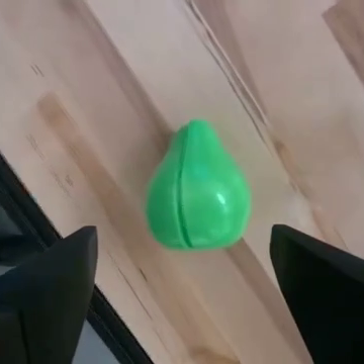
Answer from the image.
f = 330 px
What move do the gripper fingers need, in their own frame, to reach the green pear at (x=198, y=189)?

0.006m to the right, 0.007m up and 0.026m forward

